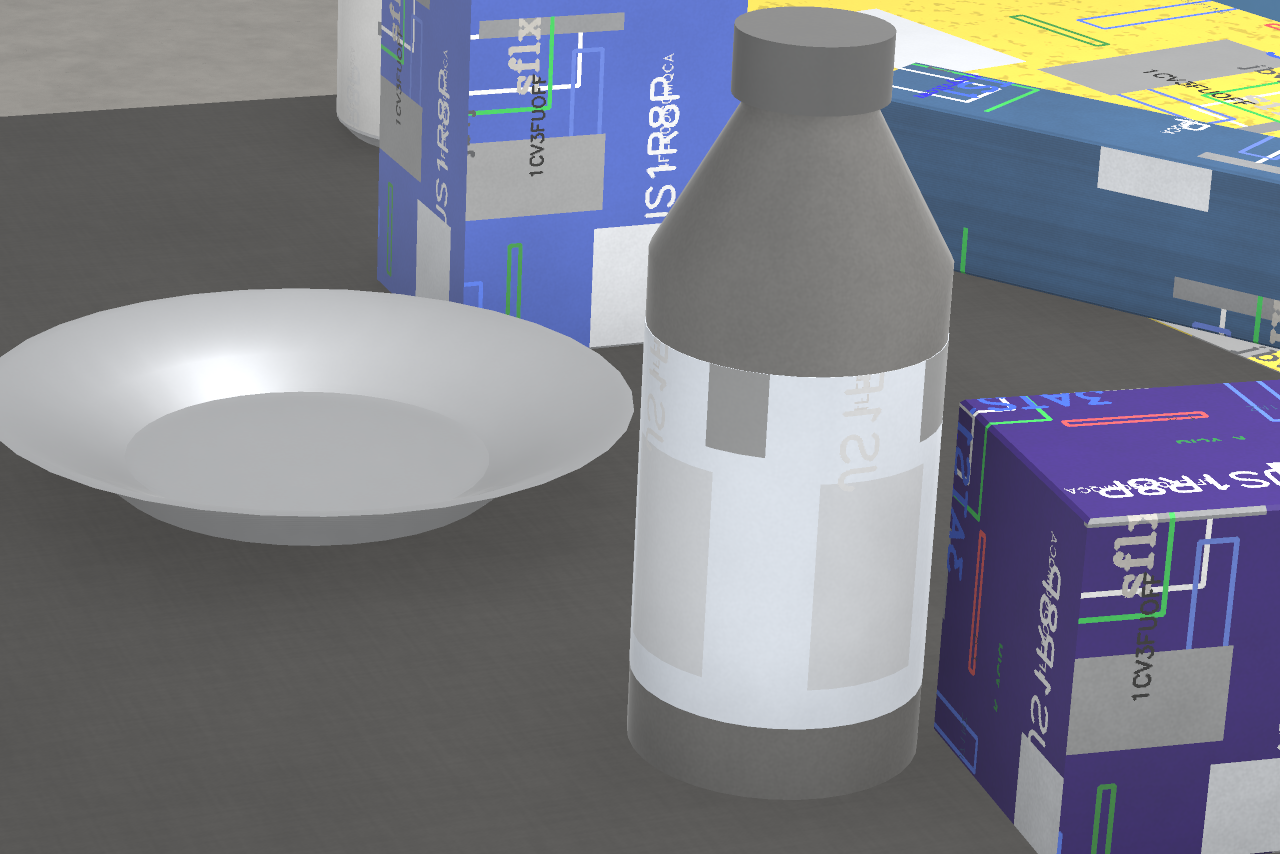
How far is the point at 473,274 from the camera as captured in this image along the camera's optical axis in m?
0.901

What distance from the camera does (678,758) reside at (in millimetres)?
690

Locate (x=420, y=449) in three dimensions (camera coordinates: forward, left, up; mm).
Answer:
(839, 52, -5)

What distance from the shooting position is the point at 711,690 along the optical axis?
0.681 m

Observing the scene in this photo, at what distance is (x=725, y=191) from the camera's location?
0.658 metres

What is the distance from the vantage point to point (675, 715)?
68.8 cm

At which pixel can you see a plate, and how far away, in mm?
[308, 410], 860 mm

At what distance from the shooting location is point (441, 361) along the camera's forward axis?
875mm

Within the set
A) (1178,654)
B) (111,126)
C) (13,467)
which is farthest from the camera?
(111,126)

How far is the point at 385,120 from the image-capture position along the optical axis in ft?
3.100

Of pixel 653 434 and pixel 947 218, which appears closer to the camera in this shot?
pixel 653 434

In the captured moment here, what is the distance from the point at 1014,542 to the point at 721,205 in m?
0.084

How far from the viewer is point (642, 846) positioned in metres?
0.665

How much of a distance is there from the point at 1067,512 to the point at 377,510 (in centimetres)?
17.8

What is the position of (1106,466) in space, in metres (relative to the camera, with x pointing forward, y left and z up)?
(0.660, -0.086, -0.007)

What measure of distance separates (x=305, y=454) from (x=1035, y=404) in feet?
0.692

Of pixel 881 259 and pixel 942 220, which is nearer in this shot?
pixel 881 259

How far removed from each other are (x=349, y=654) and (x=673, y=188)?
0.217 m
